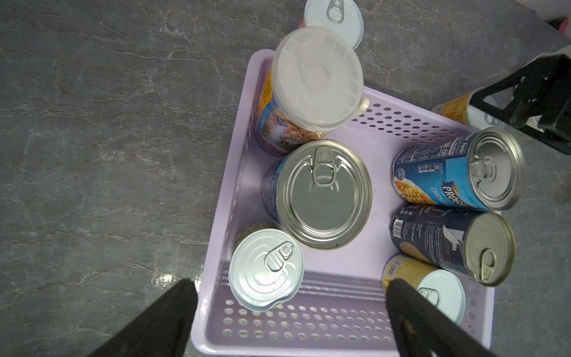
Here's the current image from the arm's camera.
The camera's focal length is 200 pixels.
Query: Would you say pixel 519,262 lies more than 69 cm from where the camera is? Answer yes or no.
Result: no
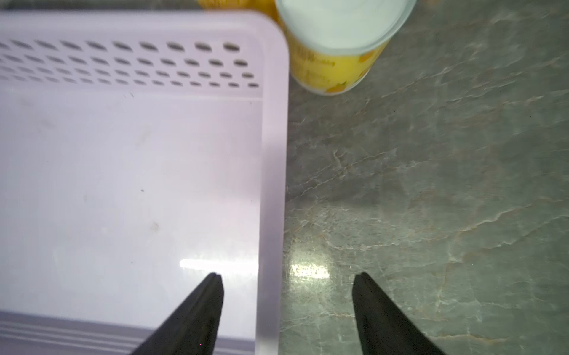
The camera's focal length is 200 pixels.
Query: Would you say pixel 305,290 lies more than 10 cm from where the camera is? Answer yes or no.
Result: yes
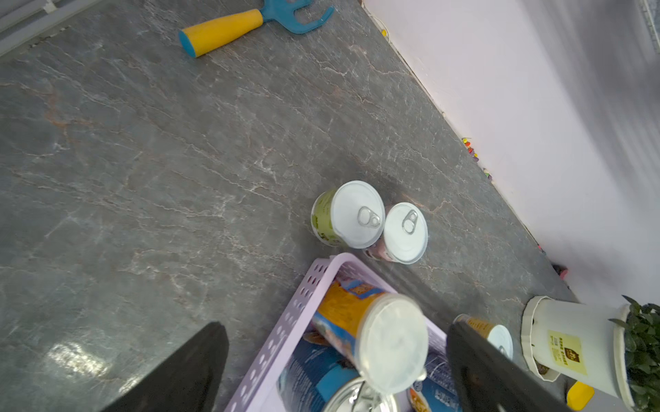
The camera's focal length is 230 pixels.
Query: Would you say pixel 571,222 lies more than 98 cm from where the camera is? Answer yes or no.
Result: no
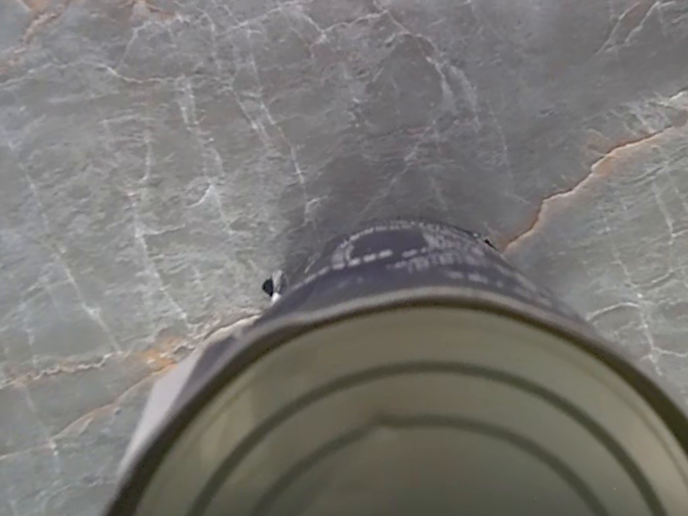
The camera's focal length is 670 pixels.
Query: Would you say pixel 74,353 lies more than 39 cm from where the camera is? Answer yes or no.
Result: no
